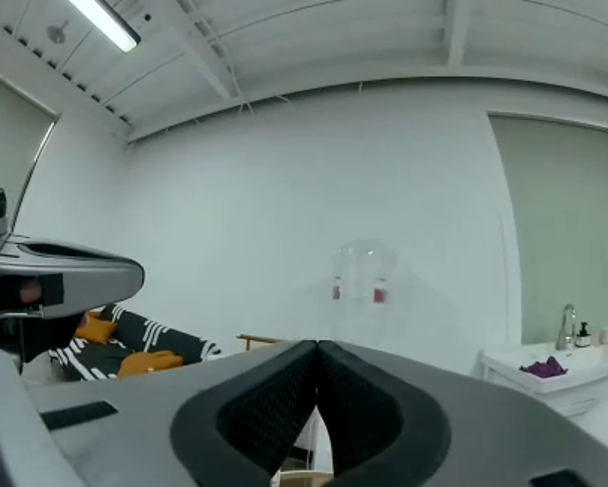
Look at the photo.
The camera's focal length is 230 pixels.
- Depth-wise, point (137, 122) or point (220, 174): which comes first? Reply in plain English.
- The closer one is point (220, 174).
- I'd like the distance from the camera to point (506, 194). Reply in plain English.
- Roughly 110 centimeters from the viewpoint.
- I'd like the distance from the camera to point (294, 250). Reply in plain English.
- About 153 centimeters from the camera.
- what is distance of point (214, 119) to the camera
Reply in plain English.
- Depth: 226 centimeters.
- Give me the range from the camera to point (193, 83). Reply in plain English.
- About 192 centimeters.
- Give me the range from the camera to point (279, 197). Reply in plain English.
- 168 centimeters.
